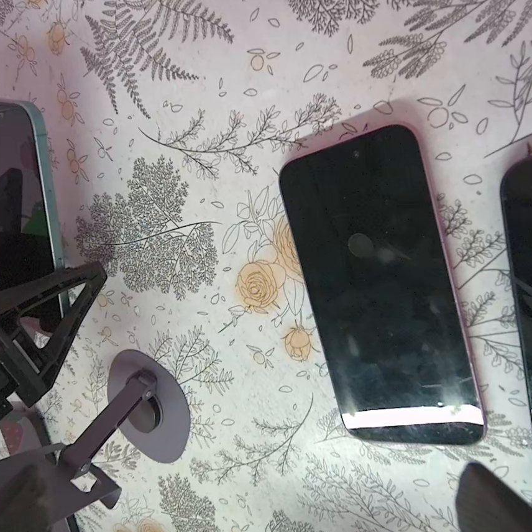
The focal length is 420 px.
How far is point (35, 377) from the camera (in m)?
0.23
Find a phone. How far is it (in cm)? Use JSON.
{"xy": [357, 196], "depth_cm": 19.9}
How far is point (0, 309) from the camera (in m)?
0.22
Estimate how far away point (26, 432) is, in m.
0.41
